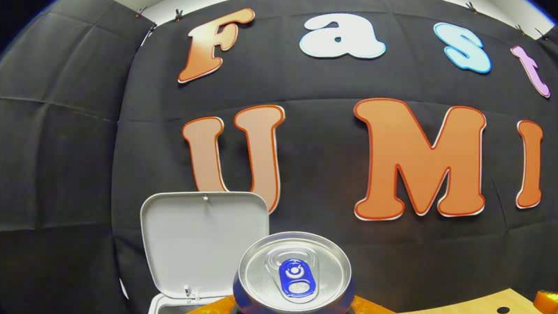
The can at <293, 279> lies at roughly 8 cm from the camera.
Seen from the camera, pixel <385, 299> lies at a depth of 45 cm.
The Euclidean distance from pixel <362, 36> to pixel <385, 299> measures 86 cm.
